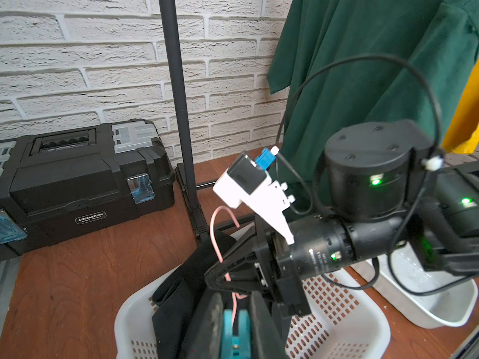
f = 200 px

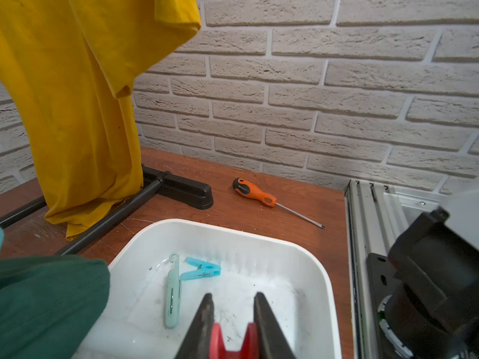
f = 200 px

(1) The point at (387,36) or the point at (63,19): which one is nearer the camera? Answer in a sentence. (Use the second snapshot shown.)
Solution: Comparing the point at (387,36) and the point at (63,19), the smaller distance from the camera belongs to the point at (63,19).
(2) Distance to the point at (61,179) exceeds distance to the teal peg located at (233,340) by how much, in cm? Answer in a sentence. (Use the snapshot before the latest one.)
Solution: Taking the teal peg located at (233,340) as the reference, the point at (61,179) is farther away by 32.1 cm.
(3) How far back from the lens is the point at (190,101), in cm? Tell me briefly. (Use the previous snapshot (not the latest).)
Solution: The point at (190,101) is at a depth of 63.3 cm.
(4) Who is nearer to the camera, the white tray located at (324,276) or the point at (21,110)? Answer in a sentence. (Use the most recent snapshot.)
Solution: Between the white tray located at (324,276) and the point at (21,110), the one more in the foreground is the white tray located at (324,276).
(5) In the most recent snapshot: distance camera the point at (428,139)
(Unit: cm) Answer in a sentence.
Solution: The point at (428,139) has a depth from the camera of 40.2 cm.
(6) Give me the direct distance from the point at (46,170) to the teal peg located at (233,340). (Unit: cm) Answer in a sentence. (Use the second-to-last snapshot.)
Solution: The real-world distance between the point at (46,170) and the teal peg located at (233,340) is approximately 50.9 cm.
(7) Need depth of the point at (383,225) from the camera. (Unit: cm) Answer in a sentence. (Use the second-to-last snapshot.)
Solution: The point at (383,225) lies at roughly 18.5 cm from the camera.
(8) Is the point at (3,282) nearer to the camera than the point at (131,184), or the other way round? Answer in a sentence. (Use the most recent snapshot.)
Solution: Between the point at (131,184) and the point at (3,282), the one that comes first in depth is the point at (3,282).
